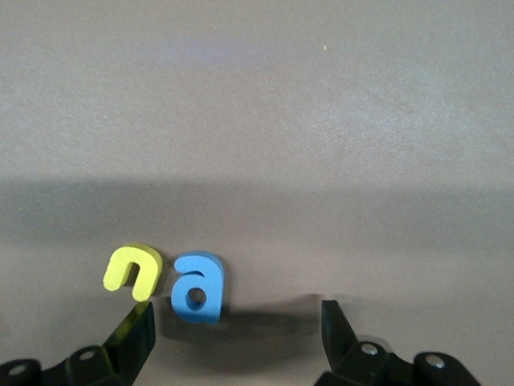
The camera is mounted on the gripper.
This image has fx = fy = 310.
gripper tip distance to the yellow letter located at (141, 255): 57 millimeters
